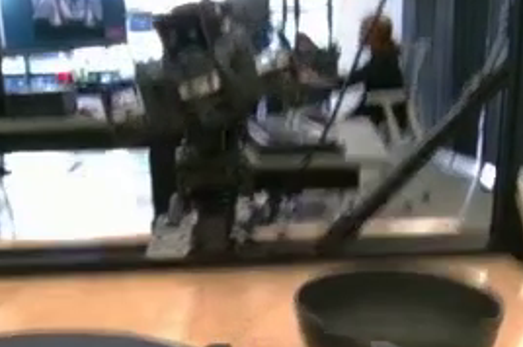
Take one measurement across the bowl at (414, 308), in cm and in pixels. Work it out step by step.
Actual size ≈ 14.3 cm
Edges: (304, 338), (499, 314)
Size in the image = √((499 − 304)² + (338 − 314)²) = 196 px
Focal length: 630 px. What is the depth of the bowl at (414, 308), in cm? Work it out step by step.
Distance from the camera = focal length × actual size ÷ size in the image = 630 × 14.3 ÷ 196 = 46.0 cm
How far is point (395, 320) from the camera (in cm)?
51.0
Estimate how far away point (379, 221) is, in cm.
88.3
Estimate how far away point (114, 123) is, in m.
1.095
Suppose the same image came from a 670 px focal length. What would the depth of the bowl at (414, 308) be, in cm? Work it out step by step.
Distance from the camera = focal length × actual size ÷ size in the image = 670 × 14.3 ÷ 196 = 48.9 cm
